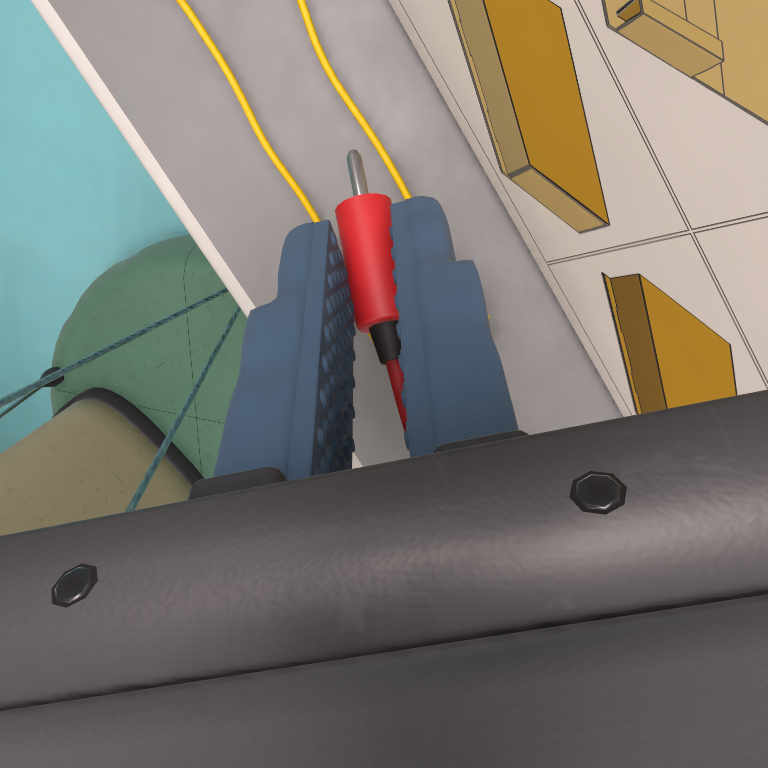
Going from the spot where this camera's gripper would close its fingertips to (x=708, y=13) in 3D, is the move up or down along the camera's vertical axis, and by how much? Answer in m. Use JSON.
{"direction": "up", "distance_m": 0.072}

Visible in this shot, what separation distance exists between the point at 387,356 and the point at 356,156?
4.7cm

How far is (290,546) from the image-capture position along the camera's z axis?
0.208 ft

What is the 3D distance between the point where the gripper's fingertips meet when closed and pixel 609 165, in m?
0.141

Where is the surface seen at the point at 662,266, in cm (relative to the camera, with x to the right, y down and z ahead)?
(10.6, -4.5, 26.0)

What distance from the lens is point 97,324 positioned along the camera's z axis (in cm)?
103.0

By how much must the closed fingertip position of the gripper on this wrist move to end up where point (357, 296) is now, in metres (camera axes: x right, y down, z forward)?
(-0.003, 0.011, -0.004)

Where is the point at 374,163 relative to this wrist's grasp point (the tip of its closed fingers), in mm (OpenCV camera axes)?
(-2, -75, 172)

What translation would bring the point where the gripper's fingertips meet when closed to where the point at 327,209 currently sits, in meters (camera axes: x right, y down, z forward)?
(-0.025, -0.055, 0.181)

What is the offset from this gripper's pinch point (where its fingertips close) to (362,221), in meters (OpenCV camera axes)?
(-0.002, -0.005, -0.004)

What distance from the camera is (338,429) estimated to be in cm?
10.9

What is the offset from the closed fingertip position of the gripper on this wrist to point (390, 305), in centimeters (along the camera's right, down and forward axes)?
(0.4, 1.3, -0.7)

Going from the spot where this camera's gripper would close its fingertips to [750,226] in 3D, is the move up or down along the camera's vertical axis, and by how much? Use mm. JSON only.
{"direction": "up", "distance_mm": 21}

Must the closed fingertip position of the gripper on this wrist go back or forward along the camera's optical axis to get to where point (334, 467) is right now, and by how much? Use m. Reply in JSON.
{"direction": "back", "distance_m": 0.047}

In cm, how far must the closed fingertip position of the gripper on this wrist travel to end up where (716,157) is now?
13.0

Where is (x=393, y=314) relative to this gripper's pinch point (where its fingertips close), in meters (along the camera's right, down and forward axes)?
(0.005, 0.015, -0.007)

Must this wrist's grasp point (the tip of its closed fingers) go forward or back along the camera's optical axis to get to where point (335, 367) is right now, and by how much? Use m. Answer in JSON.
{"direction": "back", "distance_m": 0.031}

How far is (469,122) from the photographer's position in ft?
0.988
